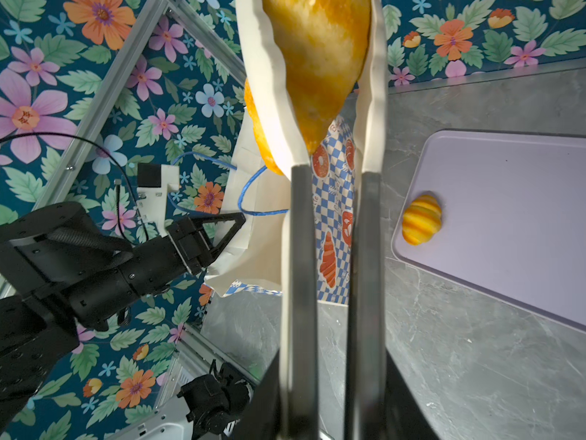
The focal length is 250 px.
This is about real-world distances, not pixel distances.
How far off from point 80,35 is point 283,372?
767 millimetres

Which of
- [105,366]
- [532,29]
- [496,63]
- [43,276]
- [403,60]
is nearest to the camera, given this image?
[43,276]

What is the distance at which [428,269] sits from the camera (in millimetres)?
422

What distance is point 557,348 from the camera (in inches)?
11.51

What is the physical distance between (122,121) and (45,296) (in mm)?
491

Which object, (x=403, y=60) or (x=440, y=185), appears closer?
(x=440, y=185)

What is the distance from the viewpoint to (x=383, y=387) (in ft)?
0.192

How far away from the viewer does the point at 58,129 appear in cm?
57.3

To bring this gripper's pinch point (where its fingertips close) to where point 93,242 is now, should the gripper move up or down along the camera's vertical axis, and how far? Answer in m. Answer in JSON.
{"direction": "up", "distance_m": 0.028}

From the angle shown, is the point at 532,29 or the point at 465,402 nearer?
the point at 465,402

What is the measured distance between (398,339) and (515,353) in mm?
172

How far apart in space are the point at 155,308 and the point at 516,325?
836mm

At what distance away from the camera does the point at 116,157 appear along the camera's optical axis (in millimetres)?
645

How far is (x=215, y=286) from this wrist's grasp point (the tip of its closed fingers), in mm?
277

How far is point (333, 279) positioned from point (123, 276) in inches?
9.92

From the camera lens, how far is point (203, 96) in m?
0.760

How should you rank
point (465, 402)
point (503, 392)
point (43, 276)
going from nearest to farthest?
point (43, 276) < point (503, 392) < point (465, 402)

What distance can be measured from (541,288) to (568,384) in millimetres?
116

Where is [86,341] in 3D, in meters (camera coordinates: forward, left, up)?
(0.664, 0.469, -0.262)

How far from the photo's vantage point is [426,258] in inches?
16.95

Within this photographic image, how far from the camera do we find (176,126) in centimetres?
72.3

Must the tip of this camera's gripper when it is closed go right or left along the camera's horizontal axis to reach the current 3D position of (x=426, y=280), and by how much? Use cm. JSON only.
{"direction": "right", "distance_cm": 23.2}

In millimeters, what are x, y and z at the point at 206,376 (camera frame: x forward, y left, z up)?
(531, 166, -290)

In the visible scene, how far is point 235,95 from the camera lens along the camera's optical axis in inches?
32.56

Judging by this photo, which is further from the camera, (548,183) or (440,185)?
(440,185)

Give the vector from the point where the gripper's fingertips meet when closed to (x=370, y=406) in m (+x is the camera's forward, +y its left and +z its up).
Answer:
(-0.037, -0.004, 0.006)

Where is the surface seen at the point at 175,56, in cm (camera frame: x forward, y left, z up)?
(69.3, 30.2, 40.5)
